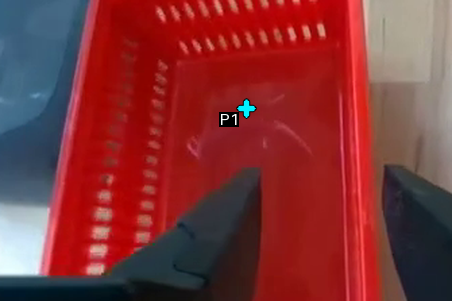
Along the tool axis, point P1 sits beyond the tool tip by eleven centimetres.
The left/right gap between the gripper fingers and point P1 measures three centimetres to the left.
